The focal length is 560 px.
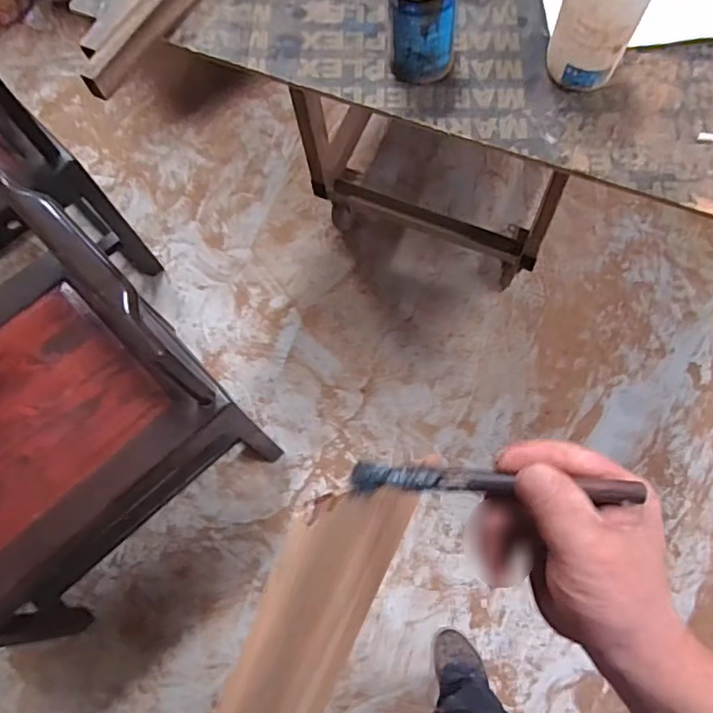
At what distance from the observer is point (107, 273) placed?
83.1 centimetres

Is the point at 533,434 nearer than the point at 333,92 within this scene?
No

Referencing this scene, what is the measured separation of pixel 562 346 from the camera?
1379mm

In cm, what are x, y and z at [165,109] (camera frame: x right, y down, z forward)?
(-55.0, -71.6, 174.6)

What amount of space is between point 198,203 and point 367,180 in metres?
0.476

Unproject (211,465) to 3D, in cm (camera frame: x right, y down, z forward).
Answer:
(-33.5, 26.0, 133.1)

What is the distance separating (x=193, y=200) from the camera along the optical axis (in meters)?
1.642

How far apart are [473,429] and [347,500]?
1071 mm

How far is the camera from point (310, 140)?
1.231 meters

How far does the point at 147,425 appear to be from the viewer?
985 millimetres

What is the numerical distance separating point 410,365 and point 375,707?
0.776 meters

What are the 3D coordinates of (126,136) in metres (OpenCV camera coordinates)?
(-0.657, -0.631, 1.737)

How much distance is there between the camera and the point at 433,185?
1.608 meters

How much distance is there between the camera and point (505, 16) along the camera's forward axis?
75.2 centimetres

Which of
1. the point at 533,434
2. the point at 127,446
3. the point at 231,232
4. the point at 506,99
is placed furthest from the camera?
the point at 231,232

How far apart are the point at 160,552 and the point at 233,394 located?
403mm

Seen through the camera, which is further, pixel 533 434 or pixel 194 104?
pixel 194 104

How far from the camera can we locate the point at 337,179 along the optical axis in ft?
4.625

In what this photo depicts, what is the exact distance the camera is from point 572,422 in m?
1.322

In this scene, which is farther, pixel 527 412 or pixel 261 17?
pixel 527 412

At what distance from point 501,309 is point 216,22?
2.997 feet

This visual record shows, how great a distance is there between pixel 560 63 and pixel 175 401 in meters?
0.765

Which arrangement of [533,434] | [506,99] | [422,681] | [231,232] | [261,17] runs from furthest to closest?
[231,232] → [533,434] → [422,681] → [261,17] → [506,99]
